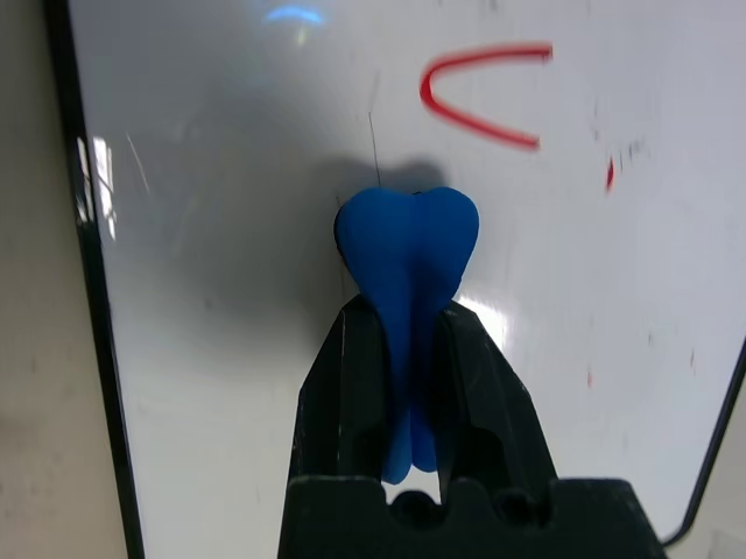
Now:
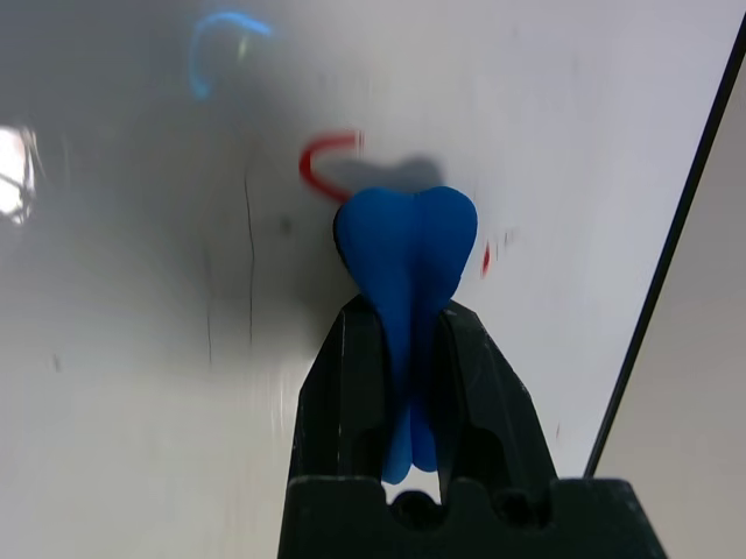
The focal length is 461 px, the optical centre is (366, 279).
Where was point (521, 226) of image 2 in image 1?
[616, 149]
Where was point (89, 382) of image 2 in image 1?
[197, 330]
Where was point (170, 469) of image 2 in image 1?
[275, 415]
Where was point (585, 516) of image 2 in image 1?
on the gripper
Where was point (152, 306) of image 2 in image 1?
[250, 253]
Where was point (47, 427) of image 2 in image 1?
[163, 375]
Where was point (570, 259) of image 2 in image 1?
[672, 182]
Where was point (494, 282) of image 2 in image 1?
[589, 212]
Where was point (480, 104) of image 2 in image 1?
[566, 19]
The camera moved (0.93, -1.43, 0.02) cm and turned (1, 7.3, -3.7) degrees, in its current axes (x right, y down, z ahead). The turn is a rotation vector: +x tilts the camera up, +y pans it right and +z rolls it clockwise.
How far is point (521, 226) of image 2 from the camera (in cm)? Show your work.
Same point in image 1: (616, 149)
Lens distortion: small
With the camera's turn undone = (616, 149) rotated by (-1, -7.3, 3.7) degrees = (551, 178)
Parallax in y = 178 − 226 = -48 px
Pixels from centre = 178 − 279 = -101 px
Depth = (focal length × move down − pixels from centre × move ahead) / parallax = (461 × (-1.43) − (-101) × 0.02) / (-48) = (-659.23 − (-2.02)) / (-48) = -657.21 / (-48) = 13.7 cm
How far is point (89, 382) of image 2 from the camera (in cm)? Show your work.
Same point in image 1: (197, 330)
Lens distortion: small
With the camera's turn undone = (197, 330) rotated by (-1, -7.3, 3.7) degrees = (123, 328)
Parallax in y = 328 − 382 = -54 px
Pixels from centre = 328 − 279 = 49 px
Depth = (focal length × move down − pixels from centre × move ahead) / parallax = (461 × (-1.43) − 49 × 0.02) / (-54) = (-659.23 − 0.98) / (-54) = -660.21 / (-54) = 12.2 cm
